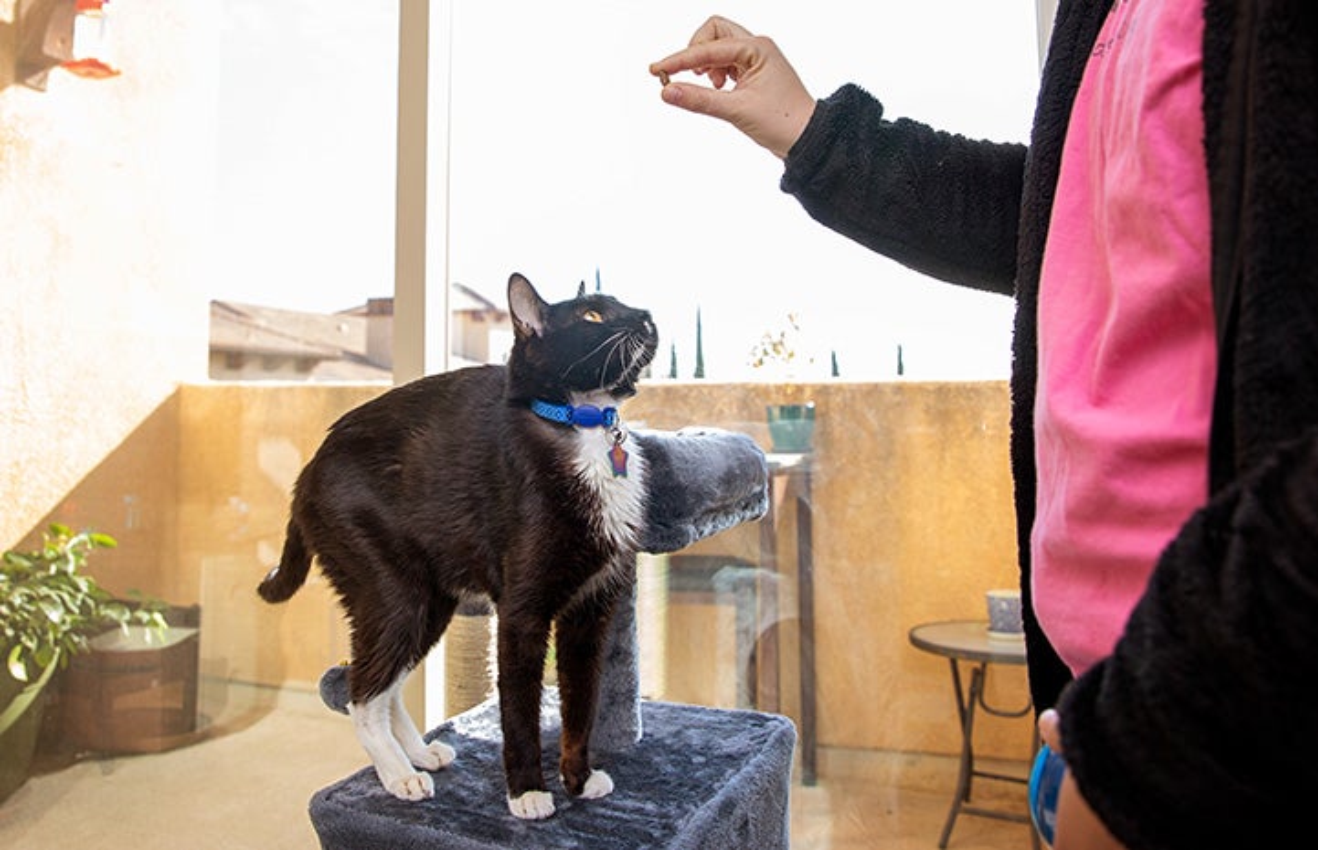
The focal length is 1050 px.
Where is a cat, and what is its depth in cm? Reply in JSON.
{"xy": [485, 531], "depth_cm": 82.5}
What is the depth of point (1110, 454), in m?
0.47
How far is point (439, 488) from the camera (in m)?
0.84
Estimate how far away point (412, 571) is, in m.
0.84
